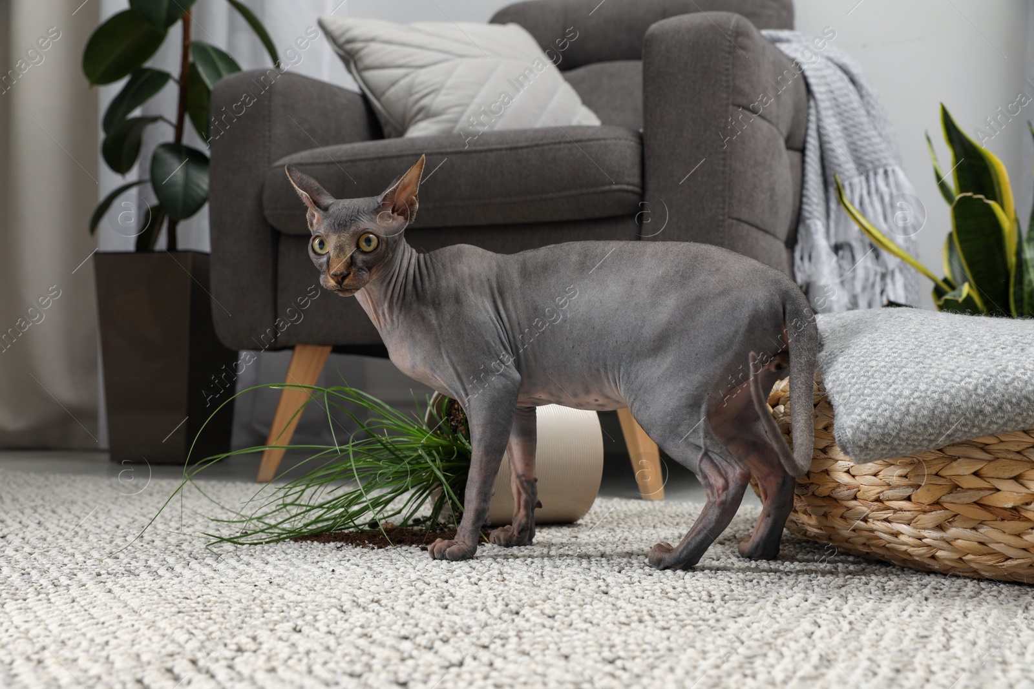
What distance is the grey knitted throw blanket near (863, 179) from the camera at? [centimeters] approx. 179 cm
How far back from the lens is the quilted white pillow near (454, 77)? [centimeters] approx. 177 cm
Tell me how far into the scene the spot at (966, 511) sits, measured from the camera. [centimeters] approx. 100 cm
